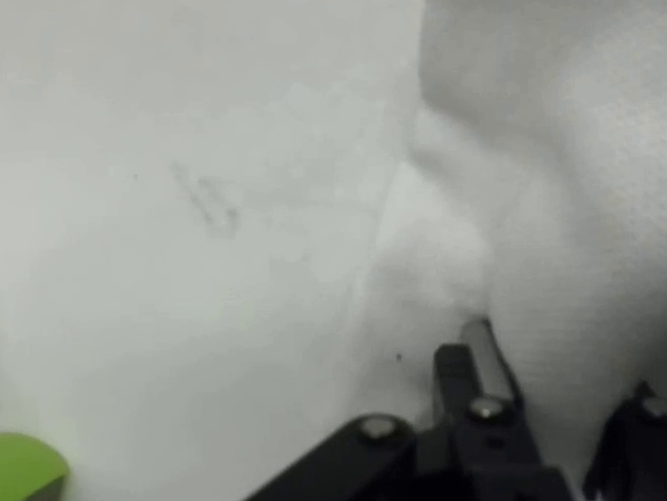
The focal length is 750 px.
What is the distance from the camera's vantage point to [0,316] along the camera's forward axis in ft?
0.674

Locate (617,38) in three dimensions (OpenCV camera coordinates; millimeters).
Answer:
(46, -34, 122)

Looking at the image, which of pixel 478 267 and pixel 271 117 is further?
pixel 271 117

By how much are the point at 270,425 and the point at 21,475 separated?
0.196 ft

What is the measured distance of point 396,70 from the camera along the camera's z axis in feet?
0.617

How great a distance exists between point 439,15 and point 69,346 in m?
0.126

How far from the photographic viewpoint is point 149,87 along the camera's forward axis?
20.0 cm

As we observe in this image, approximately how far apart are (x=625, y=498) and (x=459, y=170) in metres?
0.073

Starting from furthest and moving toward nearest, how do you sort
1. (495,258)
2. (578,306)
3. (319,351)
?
(319,351), (495,258), (578,306)

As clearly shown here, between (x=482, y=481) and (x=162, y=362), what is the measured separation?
0.390ft

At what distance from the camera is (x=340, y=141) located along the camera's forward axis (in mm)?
190

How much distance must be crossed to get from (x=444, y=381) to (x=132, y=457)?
0.100 metres

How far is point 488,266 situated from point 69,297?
0.367 ft

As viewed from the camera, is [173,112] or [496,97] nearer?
[496,97]

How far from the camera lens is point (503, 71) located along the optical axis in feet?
0.470

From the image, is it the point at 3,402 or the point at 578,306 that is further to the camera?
the point at 3,402

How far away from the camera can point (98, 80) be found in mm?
202

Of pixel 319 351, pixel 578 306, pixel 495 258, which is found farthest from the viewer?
pixel 319 351

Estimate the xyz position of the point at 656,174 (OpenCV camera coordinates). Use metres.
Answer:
(0.051, -0.012, 0.116)

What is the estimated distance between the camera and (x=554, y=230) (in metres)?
0.133

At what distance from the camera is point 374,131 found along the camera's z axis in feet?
0.619

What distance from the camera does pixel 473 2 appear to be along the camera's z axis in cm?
14.4

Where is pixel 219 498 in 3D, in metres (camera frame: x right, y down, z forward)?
(-0.029, 0.064, 0.194)
